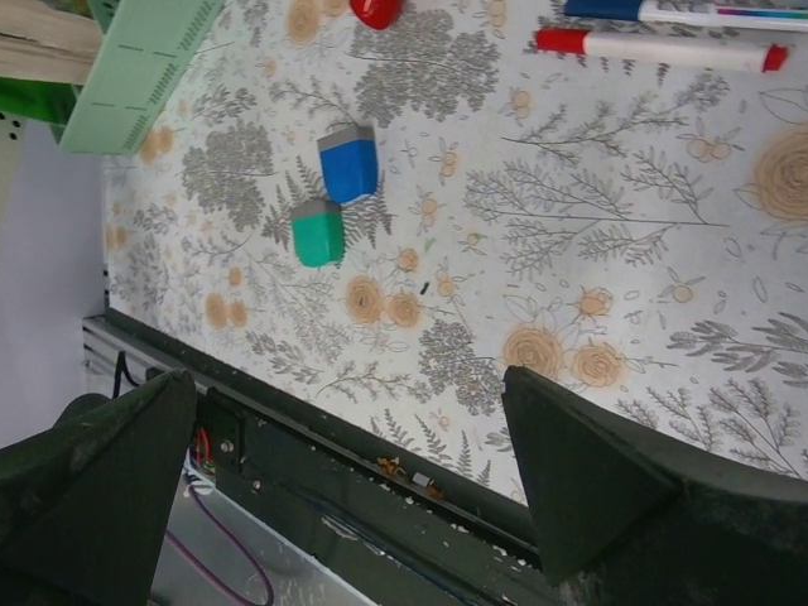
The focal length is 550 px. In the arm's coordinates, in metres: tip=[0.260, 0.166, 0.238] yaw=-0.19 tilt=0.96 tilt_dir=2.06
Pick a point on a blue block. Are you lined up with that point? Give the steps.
Blue block: pixel (347, 148)
Going straight down, the gripper lands at: (618, 283)
Error right in the image ≈ -0.191 m
Error up in the image ≈ 0.088 m
Image right, in the arm's axes = (cos(yaw), sin(yaw)) = (cos(-0.19), sin(-0.19)) = (0.982, -0.189)
Image up, in the arm's axes = (-sin(yaw), cos(yaw)) = (0.189, 0.982)
Move = error right × image right + error up × image up = -0.191 × (0.982, -0.189) + 0.088 × (0.189, 0.982) = (-0.171, 0.123) m
Target = tip + move = (0.260, 0.166) + (-0.171, 0.123) = (0.089, 0.289) m
Distance to move = √((-0.171)² + 0.123²) = 0.211 m
Lined up (within 0.02 m)? 0.211 ≥ 0.02, so no
